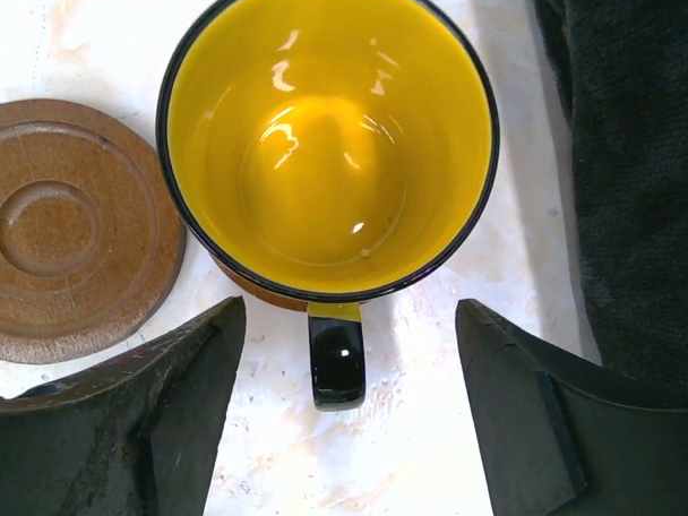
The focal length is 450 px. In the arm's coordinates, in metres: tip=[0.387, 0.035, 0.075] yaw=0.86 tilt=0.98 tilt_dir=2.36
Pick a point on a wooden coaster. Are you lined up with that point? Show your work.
Wooden coaster: at (94, 233)
Where the gripper would land if lowered vertically: (350, 308)
Gap right in the picture: about -0.105 m
Gap up in the picture: about 0.030 m
Picture right, in the arm's axes = (cos(yaw), sin(yaw)) = (cos(0.86), sin(0.86)) = (0.652, 0.758)
Picture up, in the arm's axes = (-sin(yaw), cos(yaw)) = (-0.758, 0.652)
Move = gap right * picture right + gap up * picture up = -0.105 * (0.652, 0.758) + 0.030 * (-0.758, 0.652) = (-0.091, -0.060) m
New position = tip + move = (0.387, 0.035) + (-0.091, -0.060) = (0.296, -0.025) m
Length of the move = sqrt((-0.091)^2 + (-0.060)^2) = 0.109 m
Lined up (within 0.02 m)? 0.109 >= 0.02, so no
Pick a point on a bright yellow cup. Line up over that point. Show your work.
Bright yellow cup: at (328, 120)
Where the gripper would land if lowered vertically: (350, 308)
Gap right in the picture: about -0.008 m
Gap up in the picture: about 0.072 m
Picture right, in the arm's axes = (cos(yaw), sin(yaw)) = (cos(0.86), sin(0.86)) = (0.652, 0.758)
Picture up, in the arm's axes = (-sin(yaw), cos(yaw)) = (-0.758, 0.652)
Move = gap right * picture right + gap up * picture up = -0.008 * (0.652, 0.758) + 0.072 * (-0.758, 0.652) = (-0.060, 0.041) m
New position = tip + move = (0.387, 0.035) + (-0.060, 0.041) = (0.327, 0.076) m
Length of the move = sqrt((-0.060)^2 + 0.041^2) = 0.073 m
Lined up to begin with (within 0.02 m)? 0.073 >= 0.02, so no
